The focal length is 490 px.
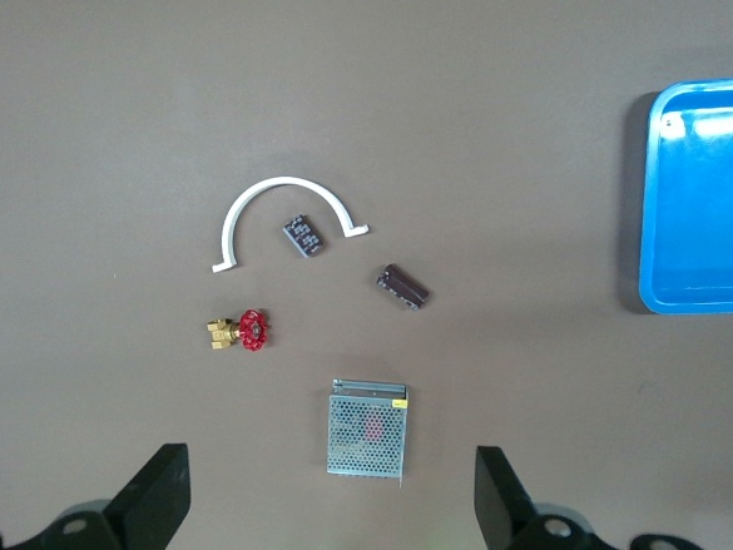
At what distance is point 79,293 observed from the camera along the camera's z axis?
642mm

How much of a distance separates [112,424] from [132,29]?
20.41 inches

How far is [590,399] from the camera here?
634 mm

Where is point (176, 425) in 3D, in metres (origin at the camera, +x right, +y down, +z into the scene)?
(-0.266, 0.210, 0.667)

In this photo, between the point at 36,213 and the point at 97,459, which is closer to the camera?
the point at 36,213

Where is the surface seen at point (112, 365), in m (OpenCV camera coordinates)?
(-0.349, 0.124, 0.657)

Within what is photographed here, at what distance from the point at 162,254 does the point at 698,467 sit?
0.766 metres

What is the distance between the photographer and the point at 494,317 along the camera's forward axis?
0.623m

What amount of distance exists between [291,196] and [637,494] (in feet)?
2.009

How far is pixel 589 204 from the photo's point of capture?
59.5 centimetres

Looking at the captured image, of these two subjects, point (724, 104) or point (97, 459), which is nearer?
point (724, 104)

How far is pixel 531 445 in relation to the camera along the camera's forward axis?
648 millimetres

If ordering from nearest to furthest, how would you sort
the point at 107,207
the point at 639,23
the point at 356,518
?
the point at 639,23 → the point at 107,207 → the point at 356,518

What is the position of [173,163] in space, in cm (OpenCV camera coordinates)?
(-24.2, -14.0, 60.9)

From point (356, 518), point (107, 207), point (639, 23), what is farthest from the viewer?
point (356, 518)

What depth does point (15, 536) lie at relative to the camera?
70.7 centimetres

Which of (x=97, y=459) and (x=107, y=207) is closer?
(x=107, y=207)

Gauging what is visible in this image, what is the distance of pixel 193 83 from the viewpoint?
593 millimetres

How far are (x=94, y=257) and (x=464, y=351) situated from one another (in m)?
0.500

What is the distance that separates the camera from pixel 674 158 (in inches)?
22.84

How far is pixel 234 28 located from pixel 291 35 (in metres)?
0.068

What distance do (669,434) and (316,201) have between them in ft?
1.825

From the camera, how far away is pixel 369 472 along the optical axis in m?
0.634
